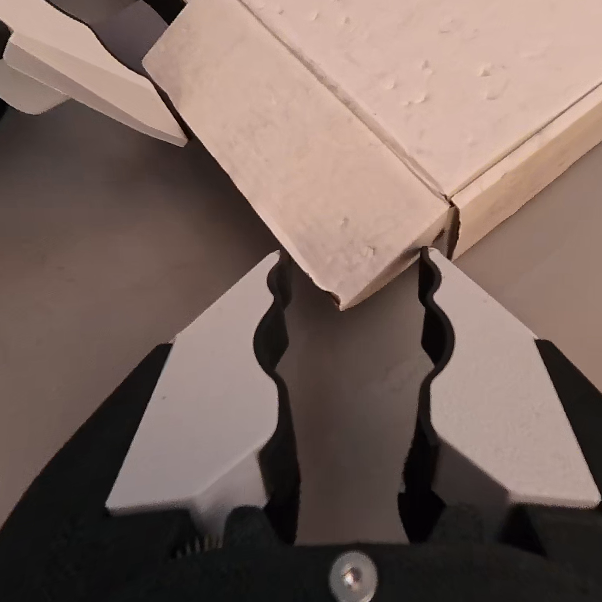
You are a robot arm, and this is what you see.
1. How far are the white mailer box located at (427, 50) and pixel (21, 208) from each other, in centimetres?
23.3 centimetres
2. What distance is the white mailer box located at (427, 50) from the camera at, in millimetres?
142 millimetres
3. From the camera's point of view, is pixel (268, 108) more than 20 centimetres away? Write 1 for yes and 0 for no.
0
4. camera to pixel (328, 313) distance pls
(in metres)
0.189 metres
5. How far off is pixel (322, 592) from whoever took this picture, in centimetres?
5.0 centimetres
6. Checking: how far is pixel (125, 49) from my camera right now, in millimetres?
271 millimetres
